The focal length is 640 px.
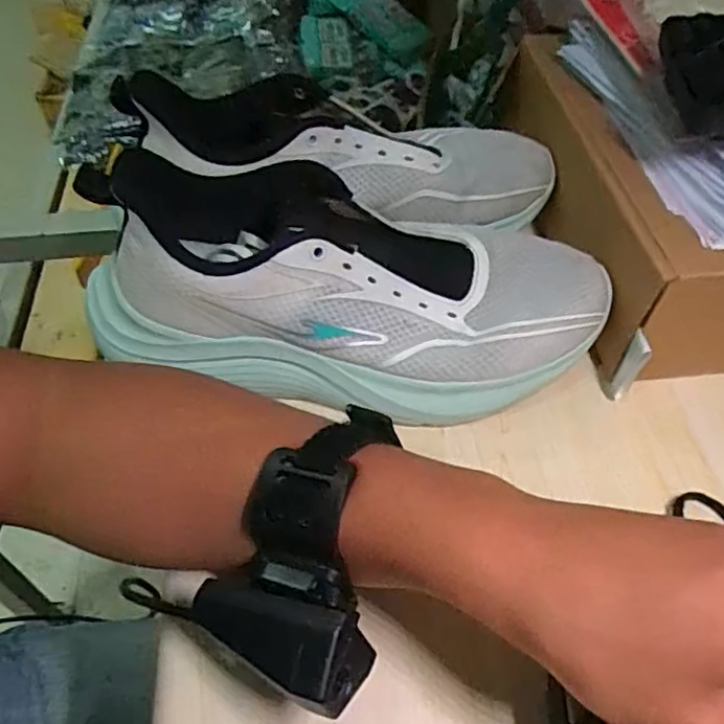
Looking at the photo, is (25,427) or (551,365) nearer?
(25,427)

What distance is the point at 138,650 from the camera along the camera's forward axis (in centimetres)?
46.8

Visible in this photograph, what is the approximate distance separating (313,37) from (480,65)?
25.08 inches

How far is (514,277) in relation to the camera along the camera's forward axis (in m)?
0.35

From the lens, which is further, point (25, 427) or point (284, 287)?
point (284, 287)

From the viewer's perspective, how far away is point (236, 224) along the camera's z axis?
0.34 meters

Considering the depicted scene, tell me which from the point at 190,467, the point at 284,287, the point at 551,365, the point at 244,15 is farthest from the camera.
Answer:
the point at 244,15

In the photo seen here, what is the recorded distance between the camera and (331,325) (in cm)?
32.0

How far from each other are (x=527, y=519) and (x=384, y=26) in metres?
1.28

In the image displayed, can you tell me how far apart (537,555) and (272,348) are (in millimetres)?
173

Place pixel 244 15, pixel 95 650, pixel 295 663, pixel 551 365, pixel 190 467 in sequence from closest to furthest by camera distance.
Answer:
pixel 295 663
pixel 190 467
pixel 551 365
pixel 95 650
pixel 244 15

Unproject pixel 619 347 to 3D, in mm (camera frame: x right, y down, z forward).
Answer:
(143, -8, 353)

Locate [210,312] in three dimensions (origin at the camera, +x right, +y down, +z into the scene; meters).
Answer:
(-0.075, -0.025, 0.314)

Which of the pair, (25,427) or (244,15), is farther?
(244,15)

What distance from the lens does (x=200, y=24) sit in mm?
1246

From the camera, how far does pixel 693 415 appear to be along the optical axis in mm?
369

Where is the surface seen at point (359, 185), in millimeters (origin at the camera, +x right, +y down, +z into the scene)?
(-2, -106, 382)

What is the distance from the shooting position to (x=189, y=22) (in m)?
1.25

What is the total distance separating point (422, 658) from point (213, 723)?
91 millimetres

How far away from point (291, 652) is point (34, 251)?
1.595 ft

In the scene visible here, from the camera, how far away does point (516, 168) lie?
1.337 feet

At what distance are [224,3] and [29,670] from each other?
4.010 feet

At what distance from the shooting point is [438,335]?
33.9 centimetres
